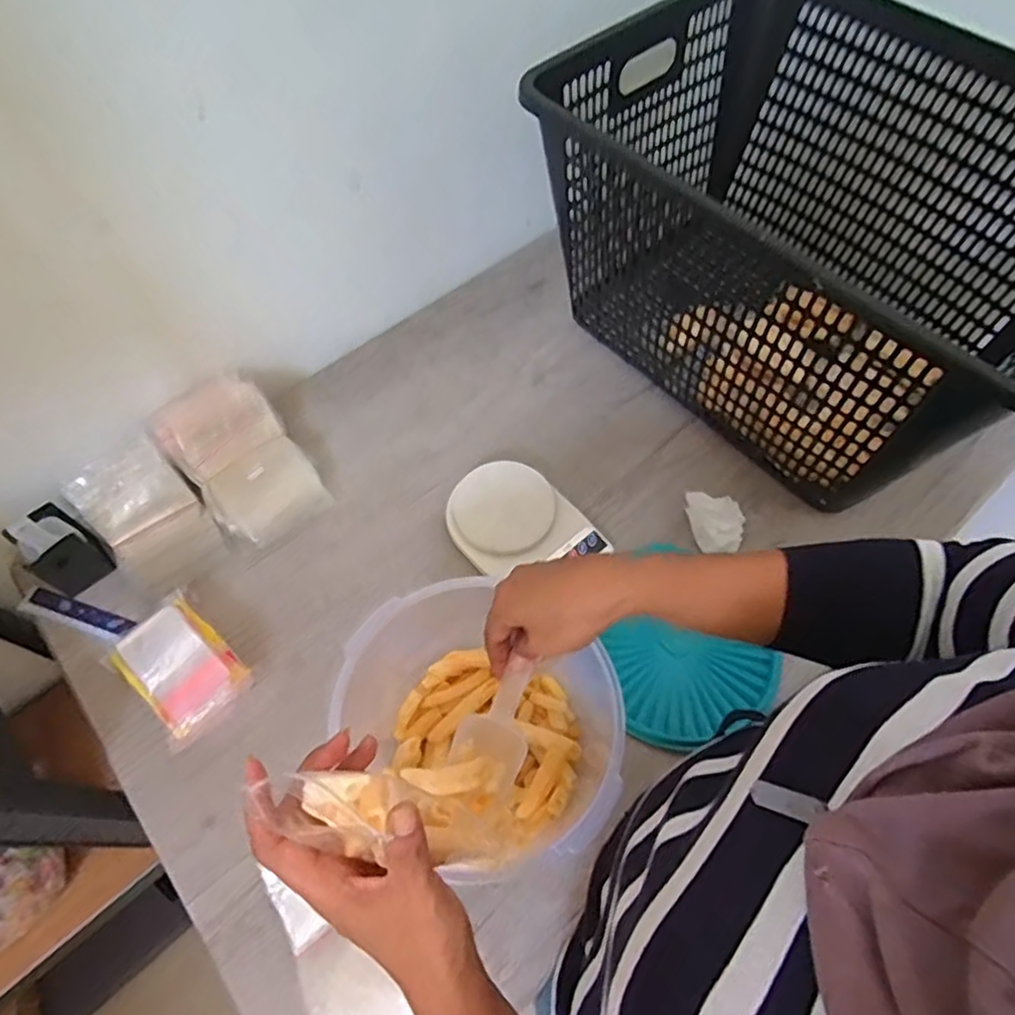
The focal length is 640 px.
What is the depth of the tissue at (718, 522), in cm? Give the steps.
Edge pixels: (704, 492), (704, 553)
Actual span ~ 6.9 cm
Span in the image = 553 - 492 = 61 px
Depth = focal length * actual span / span in the image = 640 * 6.9 / 61 = 72.4 cm
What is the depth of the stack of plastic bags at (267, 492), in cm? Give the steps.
Edge pixels: (219, 529), (313, 464)
Actual span ~ 12.9 cm
Span in the image = sqrt((313 - 219)**2 + (529 - 464)**2) = 114 px
Depth = focal length * actual span / span in the image = 640 * 12.9 / 114 = 72.4 cm
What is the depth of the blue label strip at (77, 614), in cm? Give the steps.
Edge pixels: (25, 596), (128, 634)
Actual span ~ 11.8 cm
Span in the image = sqrt((128 - 25)**2 + (634 - 596)**2) = 110 px
Depth = focal length * actual span / span in the image = 640 * 11.8 / 110 = 68.7 cm
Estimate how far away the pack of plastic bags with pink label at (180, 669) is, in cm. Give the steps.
Edge pixels: (139, 623), (215, 715)
Actual span ~ 11.8 cm
Span in the image = sqrt((215 - 139)**2 + (715 - 623)**2) = 119 px
Depth = focal length * actual span / span in the image = 640 * 11.8 / 119 = 63.5 cm
